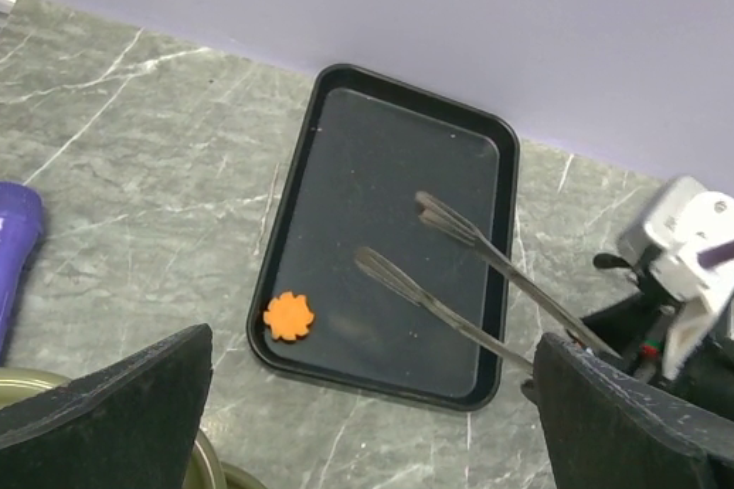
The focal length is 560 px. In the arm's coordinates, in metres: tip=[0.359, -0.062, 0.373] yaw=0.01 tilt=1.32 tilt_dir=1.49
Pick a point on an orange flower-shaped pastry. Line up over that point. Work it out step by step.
Orange flower-shaped pastry: at (289, 318)
Where the gripper would land: (249, 462)
Offset right in the picture ≈ 0.021 m
Offset up in the picture ≈ 0.125 m
Picture right, in the arm's axes = (cos(yaw), sin(yaw)) = (cos(0.01), sin(0.01)) = (1.000, 0.010)
Picture up, in the arm's axes = (-sin(yaw), cos(yaw)) = (-0.010, 1.000)
Move = offset right * picture right + offset up * picture up = 0.021 * (1.000, 0.010) + 0.125 * (-0.010, 1.000) = (0.020, 0.125) m
Target = tip + move = (0.359, -0.062) + (0.020, 0.125) = (0.379, 0.063) m
Length of the move = sqrt(0.020^2 + 0.125^2) = 0.127 m
Lined up already (within 0.02 m)? 0.127 >= 0.02, so no
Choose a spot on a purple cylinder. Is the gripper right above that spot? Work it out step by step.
Purple cylinder: at (6, 218)
Where the gripper would land: (249, 462)
Offset right in the picture ≈ -0.209 m
Offset up in the picture ≈ 0.167 m
Picture right, in the arm's axes = (cos(yaw), sin(yaw)) = (cos(0.01), sin(0.01)) = (1.000, 0.010)
Picture up, in the arm's axes = (-sin(yaw), cos(yaw)) = (-0.010, 1.000)
Move = offset right * picture right + offset up * picture up = -0.209 * (1.000, 0.010) + 0.167 * (-0.010, 1.000) = (-0.211, 0.165) m
Target = tip + move = (0.359, -0.062) + (-0.211, 0.165) = (0.148, 0.103) m
Length of the move = sqrt((-0.211)^2 + 0.165^2) = 0.268 m
Lined up (within 0.02 m)? 0.268 >= 0.02, so no
